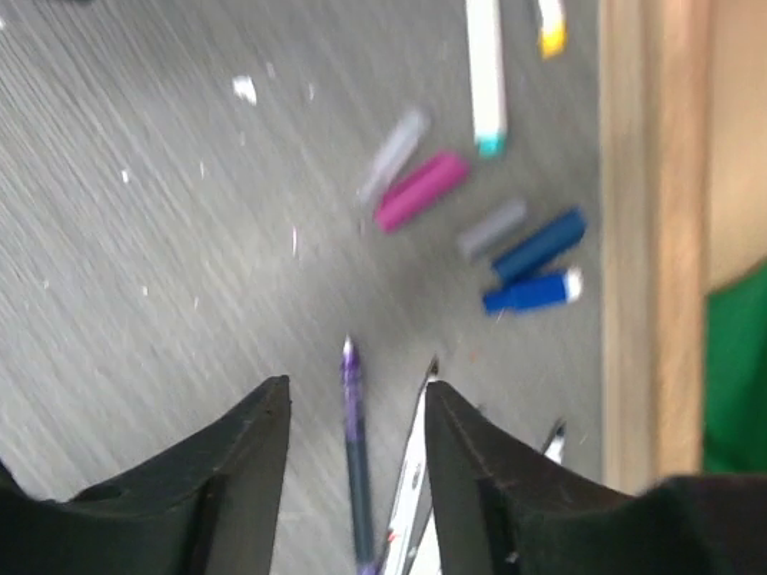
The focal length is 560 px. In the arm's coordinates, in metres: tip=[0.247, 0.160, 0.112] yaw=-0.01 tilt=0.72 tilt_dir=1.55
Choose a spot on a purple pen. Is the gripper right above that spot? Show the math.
Purple pen: at (351, 374)
Spot straight below the gripper: (358, 329)
Error right in the picture ≈ -0.004 m
Error up in the picture ≈ -0.019 m
Picture right, in the arm's axes = (cos(yaw), sin(yaw)) = (cos(-0.01), sin(-0.01)) = (1.000, -0.010)
Picture up, in the arm's axes = (-sin(yaw), cos(yaw)) = (0.010, 1.000)
Move = error right · picture right + error up · picture up = -0.004 · (1.000, -0.010) + (-0.019) · (0.010, 1.000) = (-0.004, -0.019) m
New position = tip + move = (0.247, 0.160) + (-0.004, -0.019) = (0.243, 0.141) m
Distance to move = √((-0.004)² + (-0.019)²) = 0.019 m
Lined up (within 0.02 m)? 0.019 < 0.02, so yes
